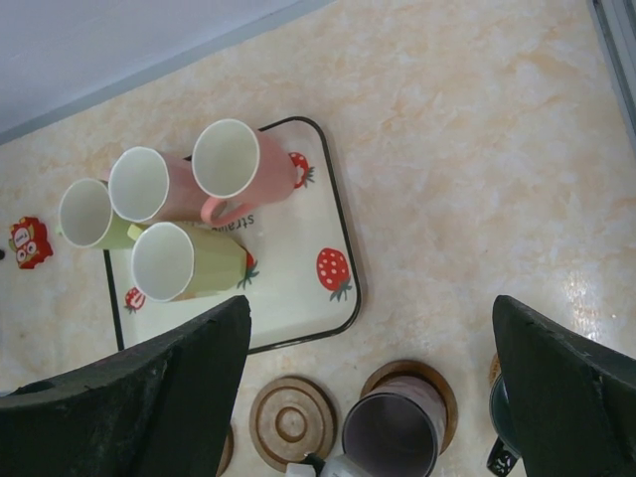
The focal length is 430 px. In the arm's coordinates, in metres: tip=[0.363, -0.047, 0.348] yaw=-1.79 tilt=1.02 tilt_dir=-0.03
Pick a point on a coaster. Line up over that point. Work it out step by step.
Coaster: pixel (293, 414)
Where the gripper would land: (465, 296)
Offset right in the image ≈ -0.202 m
Offset up in the image ≈ -0.141 m
Image right, in the arm's axes = (cos(yaw), sin(yaw)) = (cos(-1.79), sin(-1.79)) = (-0.217, -0.976)
Image up, in the arm's axes = (-sin(yaw), cos(yaw)) = (0.976, -0.217)
Move = offset right * image right + offset up * image up = -0.202 * (-0.217, -0.976) + (-0.141) * (0.976, -0.217) = (-0.094, 0.228) m
Target = tip + move = (0.363, -0.047) + (-0.094, 0.228) = (0.269, 0.181) m
Distance to move = sqrt((-0.094)^2 + 0.228^2) = 0.247 m
Already lined up (within 0.02 m)? 0.247 >= 0.02, so no
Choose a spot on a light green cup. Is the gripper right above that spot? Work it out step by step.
Light green cup: pixel (188, 258)
Where the gripper would land: (465, 296)
Offset right in the image ≈ -0.268 m
Offset up in the image ≈ 0.037 m
Image right, in the arm's axes = (cos(yaw), sin(yaw)) = (cos(-1.79), sin(-1.79)) = (-0.217, -0.976)
Image up, in the arm's axes = (-sin(yaw), cos(yaw)) = (0.976, -0.217)
Move = offset right * image right + offset up * image up = -0.268 * (-0.217, -0.976) + 0.037 * (0.976, -0.217) = (0.094, 0.254) m
Target = tip + move = (0.363, -0.047) + (0.094, 0.254) = (0.457, 0.207) m
Distance to move = sqrt(0.094^2 + 0.254^2) = 0.271 m
Lined up (within 0.02 m)? 0.271 >= 0.02, so no
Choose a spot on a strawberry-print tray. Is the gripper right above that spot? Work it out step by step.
Strawberry-print tray: pixel (299, 285)
Where the gripper would land: (465, 296)
Offset right in the image ≈ -0.197 m
Offset up in the image ≈ 0.011 m
Image right, in the arm's axes = (cos(yaw), sin(yaw)) = (cos(-1.79), sin(-1.79)) = (-0.217, -0.976)
Image up, in the arm's axes = (-sin(yaw), cos(yaw)) = (0.976, -0.217)
Move = offset right * image right + offset up * image up = -0.197 * (-0.217, -0.976) + 0.011 * (0.976, -0.217) = (0.053, 0.190) m
Target = tip + move = (0.363, -0.047) + (0.053, 0.190) = (0.416, 0.143) m
Distance to move = sqrt(0.053^2 + 0.190^2) = 0.197 m
Lined up (within 0.02 m)? 0.197 >= 0.02, so no
